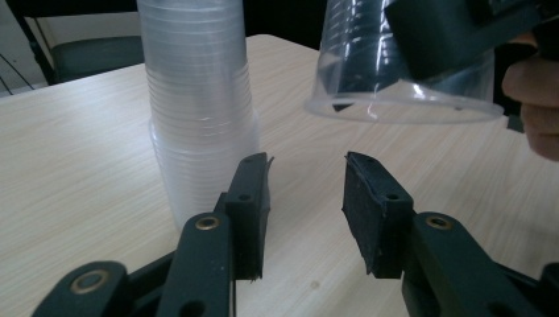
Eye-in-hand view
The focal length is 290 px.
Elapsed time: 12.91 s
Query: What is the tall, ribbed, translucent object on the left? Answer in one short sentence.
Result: It is a stack of plastic cups.
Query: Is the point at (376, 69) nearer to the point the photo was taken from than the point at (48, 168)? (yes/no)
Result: Yes.
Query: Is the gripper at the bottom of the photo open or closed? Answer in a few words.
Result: It is open.
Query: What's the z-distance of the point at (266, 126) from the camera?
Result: About 0.358 m.
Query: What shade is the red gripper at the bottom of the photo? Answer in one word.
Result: Black
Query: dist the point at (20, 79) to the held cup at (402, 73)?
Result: About 1.630 m.
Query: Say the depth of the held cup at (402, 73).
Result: About 0.092 m.
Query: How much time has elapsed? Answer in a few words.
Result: 12.91 s
